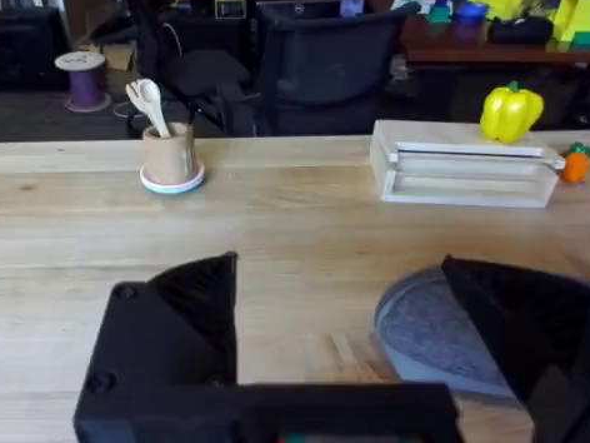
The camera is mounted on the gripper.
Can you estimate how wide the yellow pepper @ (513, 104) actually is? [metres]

0.057

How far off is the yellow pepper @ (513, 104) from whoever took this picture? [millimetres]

504

